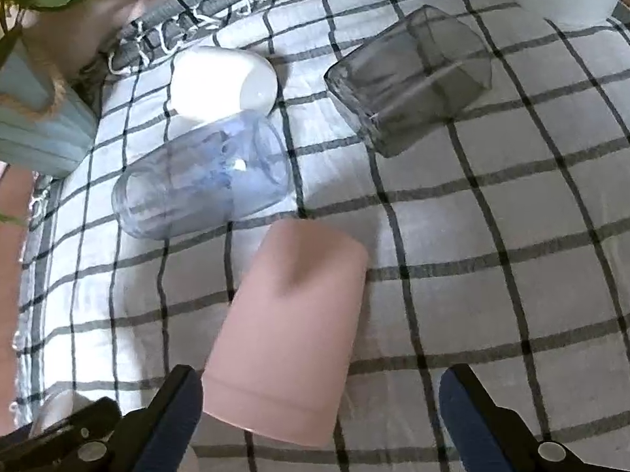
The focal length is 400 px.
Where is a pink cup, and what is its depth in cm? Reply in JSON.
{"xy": [278, 362], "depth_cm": 17.8}
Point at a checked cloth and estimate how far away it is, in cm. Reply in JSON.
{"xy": [591, 241], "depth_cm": 19.8}
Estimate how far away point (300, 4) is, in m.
0.351
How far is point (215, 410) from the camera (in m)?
0.172
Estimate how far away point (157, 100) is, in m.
0.387
